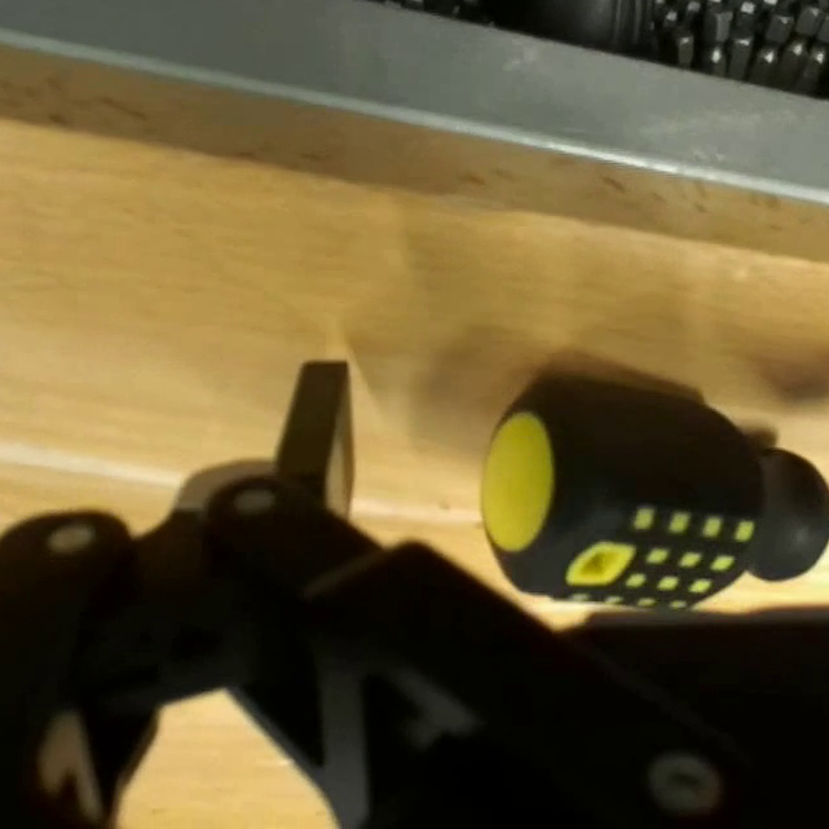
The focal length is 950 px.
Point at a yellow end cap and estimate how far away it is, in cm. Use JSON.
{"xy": [519, 471], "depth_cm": 15.0}
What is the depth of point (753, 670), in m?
0.086
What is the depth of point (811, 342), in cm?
15.7
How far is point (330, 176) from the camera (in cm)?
13.1
